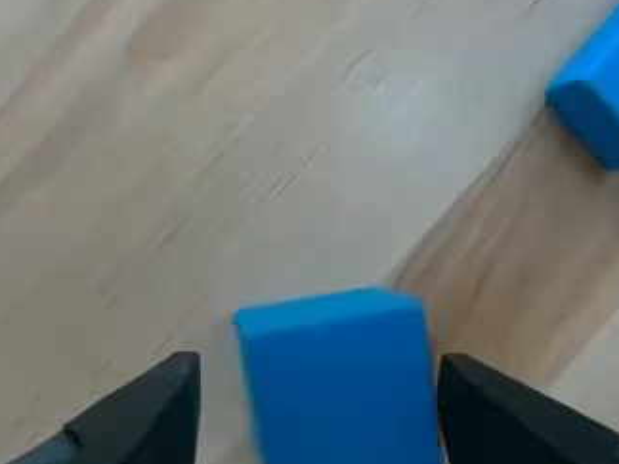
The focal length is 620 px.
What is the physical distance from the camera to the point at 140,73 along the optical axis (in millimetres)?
119

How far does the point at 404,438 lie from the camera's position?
104 mm

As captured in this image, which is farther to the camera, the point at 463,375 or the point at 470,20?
the point at 470,20

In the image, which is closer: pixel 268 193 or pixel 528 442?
pixel 528 442

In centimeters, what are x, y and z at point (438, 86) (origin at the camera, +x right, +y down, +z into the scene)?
(2.6, -2.9, 13.0)

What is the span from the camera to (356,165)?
0.127 m

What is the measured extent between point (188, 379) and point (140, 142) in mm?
51

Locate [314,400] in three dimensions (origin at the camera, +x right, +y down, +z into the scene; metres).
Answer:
(0.001, 0.028, 0.102)

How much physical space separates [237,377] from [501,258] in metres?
0.061

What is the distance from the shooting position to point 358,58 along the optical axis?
12.7cm

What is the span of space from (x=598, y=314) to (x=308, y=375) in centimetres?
7.3

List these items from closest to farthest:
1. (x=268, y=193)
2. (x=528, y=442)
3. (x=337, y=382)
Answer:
(x=528, y=442)
(x=337, y=382)
(x=268, y=193)

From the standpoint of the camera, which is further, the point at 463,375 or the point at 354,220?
the point at 354,220

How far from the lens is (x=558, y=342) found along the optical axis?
5.36 inches

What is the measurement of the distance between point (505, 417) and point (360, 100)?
0.228ft

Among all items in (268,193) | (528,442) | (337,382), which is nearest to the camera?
(528,442)

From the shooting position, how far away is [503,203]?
5.25 inches

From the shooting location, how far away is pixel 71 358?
117mm

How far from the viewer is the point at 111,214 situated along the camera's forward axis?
11.9 cm

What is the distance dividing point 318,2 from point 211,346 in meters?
0.071

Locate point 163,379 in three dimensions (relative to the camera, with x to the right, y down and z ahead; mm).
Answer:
(-22, 22, 90)

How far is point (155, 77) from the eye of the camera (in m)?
0.120

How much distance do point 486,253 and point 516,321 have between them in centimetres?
1.7
